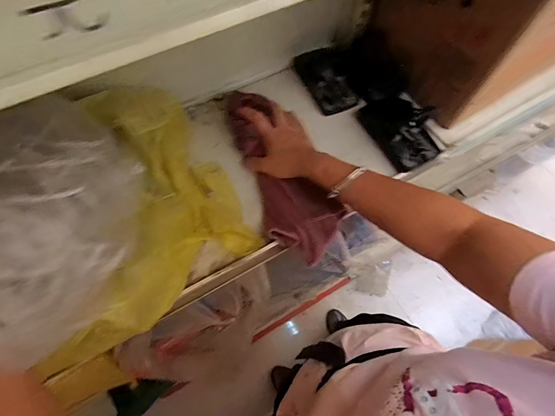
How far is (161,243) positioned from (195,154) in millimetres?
175

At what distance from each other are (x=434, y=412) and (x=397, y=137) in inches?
15.33

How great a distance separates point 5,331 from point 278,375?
1223mm

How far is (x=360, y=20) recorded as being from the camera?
1.763 ft

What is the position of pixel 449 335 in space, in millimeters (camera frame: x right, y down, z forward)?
(760, 563, 1325)

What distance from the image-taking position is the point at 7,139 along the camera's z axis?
0.828ft

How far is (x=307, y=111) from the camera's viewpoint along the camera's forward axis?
0.55m

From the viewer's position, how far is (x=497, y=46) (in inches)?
15.74

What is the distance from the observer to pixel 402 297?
1403mm

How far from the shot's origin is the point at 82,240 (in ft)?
0.88

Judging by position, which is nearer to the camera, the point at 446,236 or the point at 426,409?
the point at 426,409

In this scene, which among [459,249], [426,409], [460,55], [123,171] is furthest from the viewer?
[460,55]

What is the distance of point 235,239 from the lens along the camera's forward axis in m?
0.43

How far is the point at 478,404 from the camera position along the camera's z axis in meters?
0.20

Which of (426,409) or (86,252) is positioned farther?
(86,252)

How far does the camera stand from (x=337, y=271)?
0.72m

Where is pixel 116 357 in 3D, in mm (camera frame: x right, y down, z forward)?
(-320, 298, 599)

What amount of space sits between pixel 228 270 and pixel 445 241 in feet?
0.88

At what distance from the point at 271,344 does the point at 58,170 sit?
1.31m

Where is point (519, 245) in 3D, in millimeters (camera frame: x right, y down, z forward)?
(227, 36, 282)

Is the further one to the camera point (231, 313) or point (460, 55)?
point (231, 313)

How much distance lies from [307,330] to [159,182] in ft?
4.08

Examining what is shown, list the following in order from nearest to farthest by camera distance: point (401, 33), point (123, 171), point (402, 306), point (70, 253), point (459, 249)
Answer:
point (70, 253), point (459, 249), point (123, 171), point (401, 33), point (402, 306)
